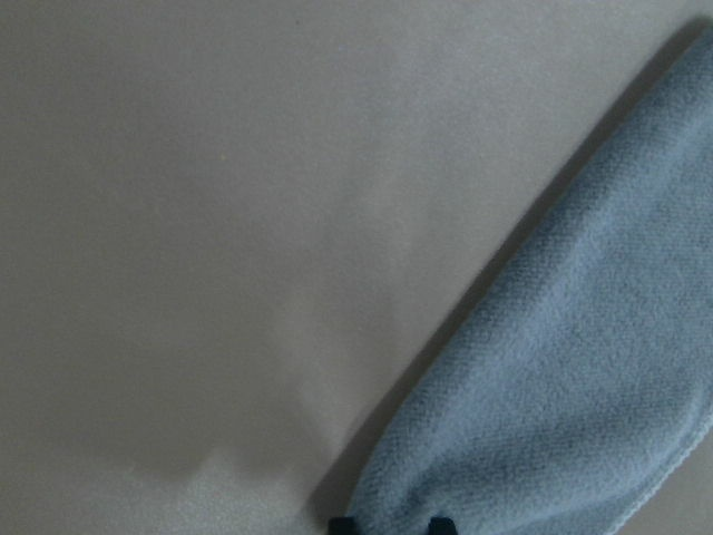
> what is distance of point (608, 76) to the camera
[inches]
Approximately 7.0in.
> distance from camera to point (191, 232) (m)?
Approximately 0.136m.
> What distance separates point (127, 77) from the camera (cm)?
Approximately 12.5cm.
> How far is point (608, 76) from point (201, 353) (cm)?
Approximately 16.2cm.
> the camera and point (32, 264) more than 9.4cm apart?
Yes.
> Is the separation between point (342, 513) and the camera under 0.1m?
No.
